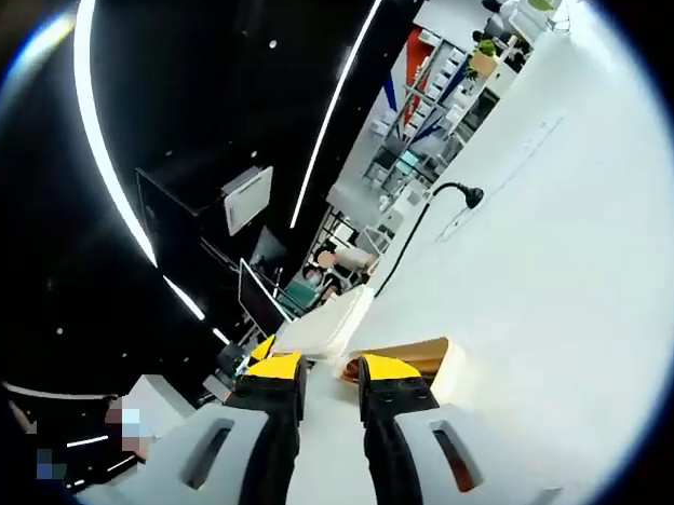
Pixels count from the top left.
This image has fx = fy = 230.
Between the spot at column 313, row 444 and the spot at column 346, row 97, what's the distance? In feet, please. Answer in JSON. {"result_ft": 16.5}
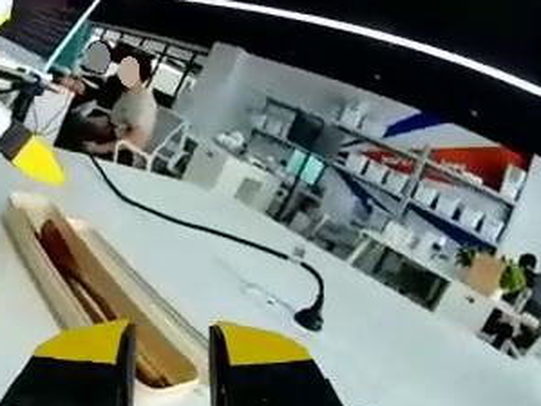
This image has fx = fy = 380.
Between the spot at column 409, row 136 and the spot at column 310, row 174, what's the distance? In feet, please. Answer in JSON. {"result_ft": 6.5}
